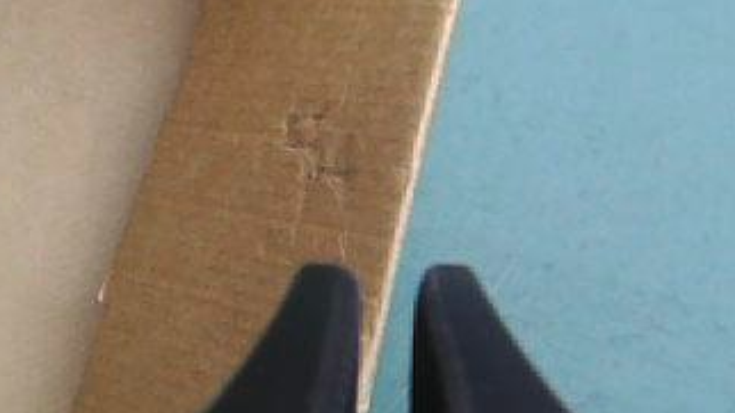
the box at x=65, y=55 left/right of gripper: Left
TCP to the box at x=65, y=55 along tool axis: 23.7 centimetres
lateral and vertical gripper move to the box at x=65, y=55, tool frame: Left: 10.2 centimetres, down: 5.8 centimetres
